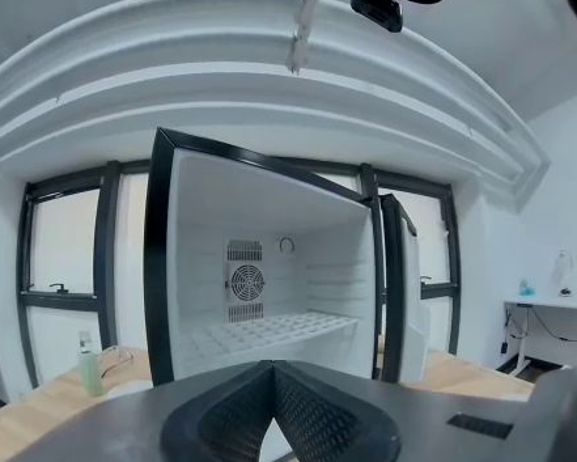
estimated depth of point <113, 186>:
94.9 cm.
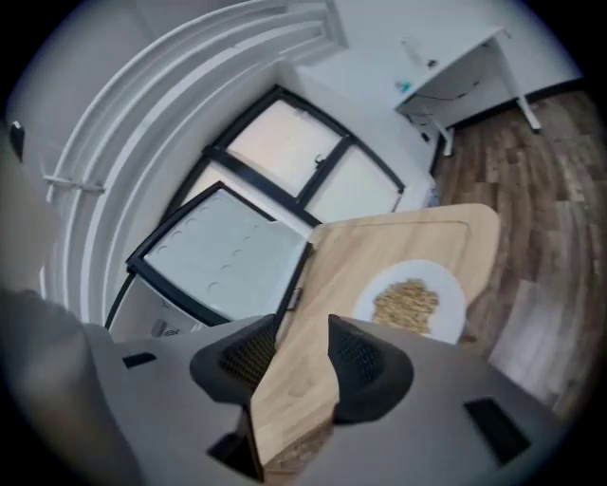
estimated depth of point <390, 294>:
17.1 cm.
